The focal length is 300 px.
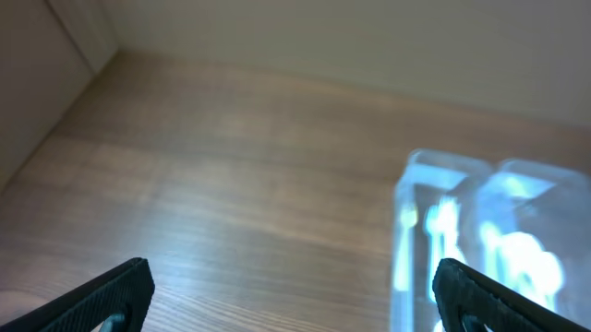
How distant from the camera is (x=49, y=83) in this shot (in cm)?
56.1

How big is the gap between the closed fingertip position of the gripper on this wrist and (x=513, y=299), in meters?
0.058

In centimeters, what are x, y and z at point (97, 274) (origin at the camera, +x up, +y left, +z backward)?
(-16.6, 30.6, -45.7)

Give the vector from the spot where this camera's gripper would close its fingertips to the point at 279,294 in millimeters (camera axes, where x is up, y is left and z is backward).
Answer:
(-161, 24, -358)

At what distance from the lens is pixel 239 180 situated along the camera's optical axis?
0.554 metres

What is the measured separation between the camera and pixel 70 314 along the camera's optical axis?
2.45 inches

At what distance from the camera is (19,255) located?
466mm

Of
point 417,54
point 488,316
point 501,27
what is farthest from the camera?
point 417,54

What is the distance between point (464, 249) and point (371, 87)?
38.7 centimetres

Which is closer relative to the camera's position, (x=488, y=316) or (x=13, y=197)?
(x=488, y=316)

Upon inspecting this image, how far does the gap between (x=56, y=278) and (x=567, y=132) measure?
101.3 cm

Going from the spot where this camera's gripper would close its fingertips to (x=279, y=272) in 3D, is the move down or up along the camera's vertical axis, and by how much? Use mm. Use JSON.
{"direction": "down", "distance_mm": 133}

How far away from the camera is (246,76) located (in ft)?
2.295

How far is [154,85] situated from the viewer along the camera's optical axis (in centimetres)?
67.1

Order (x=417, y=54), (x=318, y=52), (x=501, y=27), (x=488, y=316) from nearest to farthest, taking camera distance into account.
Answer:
(x=488, y=316), (x=501, y=27), (x=417, y=54), (x=318, y=52)

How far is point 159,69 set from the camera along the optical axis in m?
0.698

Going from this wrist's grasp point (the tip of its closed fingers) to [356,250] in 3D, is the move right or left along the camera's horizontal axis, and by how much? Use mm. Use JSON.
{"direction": "right", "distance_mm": 102}

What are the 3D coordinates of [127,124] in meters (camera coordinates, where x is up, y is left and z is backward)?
(0.086, 0.344, -0.610)

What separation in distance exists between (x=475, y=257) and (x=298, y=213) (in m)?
0.304

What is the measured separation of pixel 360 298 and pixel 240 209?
24.2 cm

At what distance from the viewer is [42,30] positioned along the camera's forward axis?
52.6cm

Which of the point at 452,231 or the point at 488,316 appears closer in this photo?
the point at 488,316

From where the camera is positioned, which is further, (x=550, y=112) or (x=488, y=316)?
(x=550, y=112)

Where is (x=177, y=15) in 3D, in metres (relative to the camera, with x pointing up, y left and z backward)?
(0.315, 0.246, -0.618)

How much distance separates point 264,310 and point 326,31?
1.676 feet

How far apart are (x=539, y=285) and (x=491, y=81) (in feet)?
1.273

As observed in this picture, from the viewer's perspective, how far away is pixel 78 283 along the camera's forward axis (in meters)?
0.448
